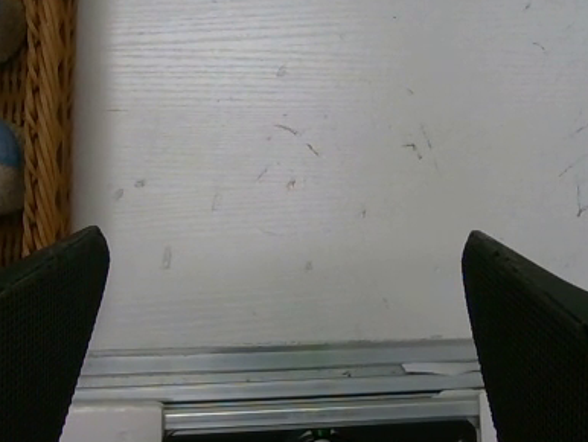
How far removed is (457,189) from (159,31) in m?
0.23

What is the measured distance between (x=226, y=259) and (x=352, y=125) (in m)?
0.12

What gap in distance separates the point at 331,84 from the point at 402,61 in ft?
0.17

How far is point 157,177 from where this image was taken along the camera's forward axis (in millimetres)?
392

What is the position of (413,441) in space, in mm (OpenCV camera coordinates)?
(77, 141, 391)

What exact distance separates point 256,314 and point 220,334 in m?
0.03

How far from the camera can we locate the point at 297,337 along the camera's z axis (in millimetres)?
393

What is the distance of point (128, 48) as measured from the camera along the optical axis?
39.3 centimetres

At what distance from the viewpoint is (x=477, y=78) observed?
0.40 meters

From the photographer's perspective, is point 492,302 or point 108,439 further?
point 108,439

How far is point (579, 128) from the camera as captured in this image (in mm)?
402

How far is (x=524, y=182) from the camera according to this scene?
0.40m

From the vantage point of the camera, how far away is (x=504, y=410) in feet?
0.39

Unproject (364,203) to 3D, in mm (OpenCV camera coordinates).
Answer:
(47, -12, 396)

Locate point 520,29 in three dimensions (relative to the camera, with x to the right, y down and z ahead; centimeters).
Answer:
(15.8, -13.3, 40.2)

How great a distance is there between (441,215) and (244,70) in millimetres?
163

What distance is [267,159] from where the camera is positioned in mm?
395

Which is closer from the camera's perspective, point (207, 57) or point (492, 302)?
point (492, 302)

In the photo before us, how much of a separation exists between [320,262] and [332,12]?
169 millimetres

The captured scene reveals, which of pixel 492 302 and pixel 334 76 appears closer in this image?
pixel 492 302

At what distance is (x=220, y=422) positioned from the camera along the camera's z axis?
1.276 feet
